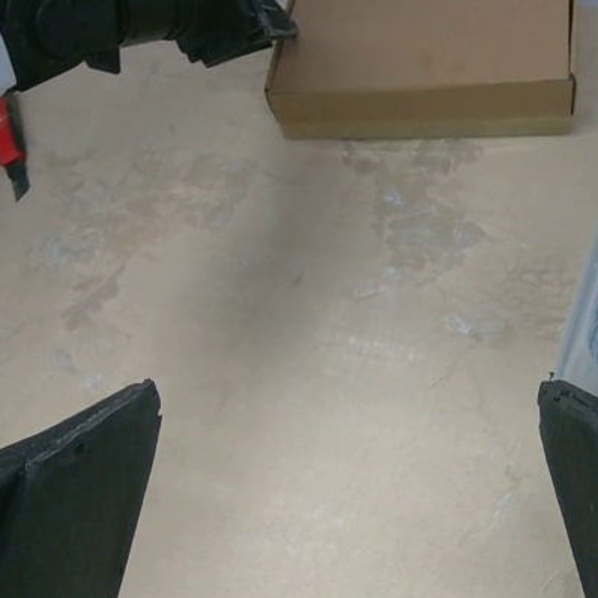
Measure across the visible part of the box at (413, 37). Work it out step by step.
Real size ≈ 24.7 cm
Opposite edges: (289, 41), (574, 34)
Apparent size = √((574 − 289)² + (41 − 34)²) = 285 px
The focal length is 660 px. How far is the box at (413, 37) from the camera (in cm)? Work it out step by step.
Depth = focal length × real size ÷ apparent size = 660 × 24.7 ÷ 285 = 57.2 cm
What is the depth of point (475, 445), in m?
0.453
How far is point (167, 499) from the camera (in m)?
0.485
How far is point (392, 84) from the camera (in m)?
0.538
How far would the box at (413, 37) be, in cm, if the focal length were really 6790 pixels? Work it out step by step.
Depth = focal length × real size ÷ apparent size = 6790 × 24.7 ÷ 285 = 588.5 cm
